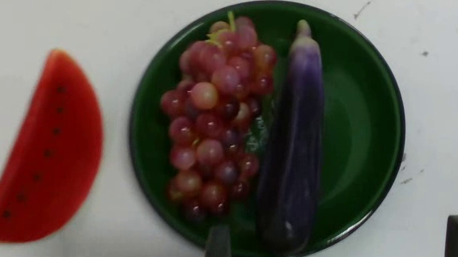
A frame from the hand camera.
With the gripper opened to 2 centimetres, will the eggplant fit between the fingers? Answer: no
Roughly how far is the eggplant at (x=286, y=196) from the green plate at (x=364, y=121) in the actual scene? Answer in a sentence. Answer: The real-world distance between the eggplant at (x=286, y=196) and the green plate at (x=364, y=121) is approximately 11 centimetres.
